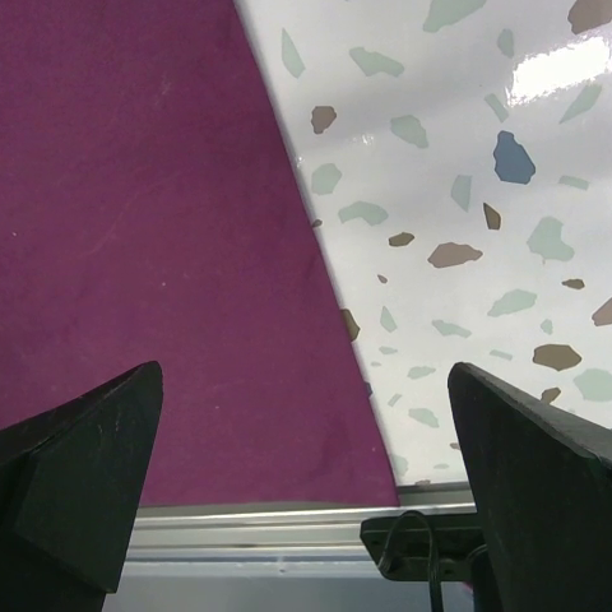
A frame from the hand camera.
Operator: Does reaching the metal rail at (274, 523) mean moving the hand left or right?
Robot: Left.
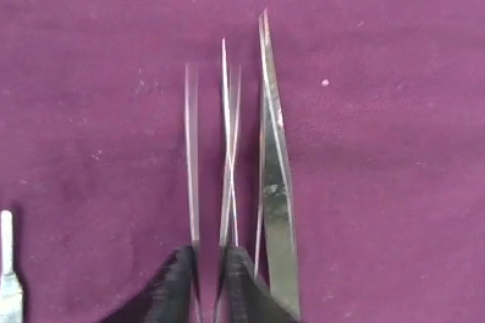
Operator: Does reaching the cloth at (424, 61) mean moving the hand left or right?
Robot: Right.
